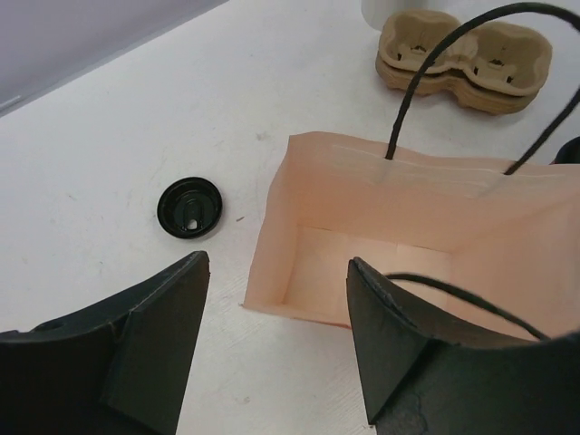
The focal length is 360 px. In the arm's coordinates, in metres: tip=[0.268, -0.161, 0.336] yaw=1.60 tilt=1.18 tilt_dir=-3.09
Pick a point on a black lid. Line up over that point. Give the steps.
Black lid: at (190, 206)
Spot straight below the gripper: (299, 307)
Offset right in the image ≈ -0.151 m
Offset up in the image ≈ 0.136 m
Image right, in the arm's axes = (cos(yaw), sin(yaw)) = (cos(1.60), sin(1.60)) = (-0.029, 1.000)
Image up, in the arm's axes = (-sin(yaw), cos(yaw)) = (-1.000, -0.029)
Move = offset right × image right + offset up × image up = -0.151 × (-0.029, 1.000) + 0.136 × (-1.000, -0.029) = (-0.132, -0.155) m
New position = tip + move = (0.268, -0.161) + (-0.132, -0.155) = (0.136, -0.316) m
Length of the move = √((-0.132)² + (-0.155)²) = 0.204 m
Lined up before moving (within 0.02 m)? 0.204 ≥ 0.02, so no
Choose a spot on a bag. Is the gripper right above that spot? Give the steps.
Bag: at (469, 226)
Spot straight below the gripper: (299, 307)
Offset right in the image ≈ 0.169 m
Offset up in the image ≈ 0.070 m
Image right, in the arm's axes = (cos(yaw), sin(yaw)) = (cos(1.60), sin(1.60)) = (-0.029, 1.000)
Image up, in the arm's axes = (-sin(yaw), cos(yaw)) = (-1.000, -0.029)
Move = offset right × image right + offset up × image up = 0.169 × (-0.029, 1.000) + 0.070 × (-1.000, -0.029) = (-0.075, 0.167) m
New position = tip + move = (0.268, -0.161) + (-0.075, 0.167) = (0.193, 0.006) m
Length of the move = √((-0.075)² + 0.167²) = 0.183 m
Lined up (within 0.02 m)? 0.183 ≥ 0.02, so no
